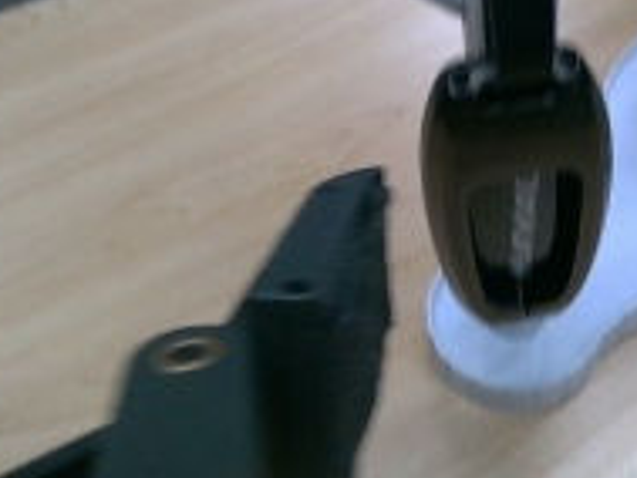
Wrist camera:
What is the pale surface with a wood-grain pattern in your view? A wooden tabletop
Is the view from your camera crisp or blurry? Rather blurry
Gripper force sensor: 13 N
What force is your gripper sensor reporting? My gripper force sensor reads 13 N.
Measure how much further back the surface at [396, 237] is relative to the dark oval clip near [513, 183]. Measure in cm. 12.5 centimetres
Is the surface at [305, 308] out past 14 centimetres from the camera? Nope
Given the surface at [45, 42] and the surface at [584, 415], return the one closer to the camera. The surface at [584, 415]
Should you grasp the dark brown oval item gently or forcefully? Gently
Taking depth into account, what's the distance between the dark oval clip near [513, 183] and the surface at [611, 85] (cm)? 17.0 centimetres
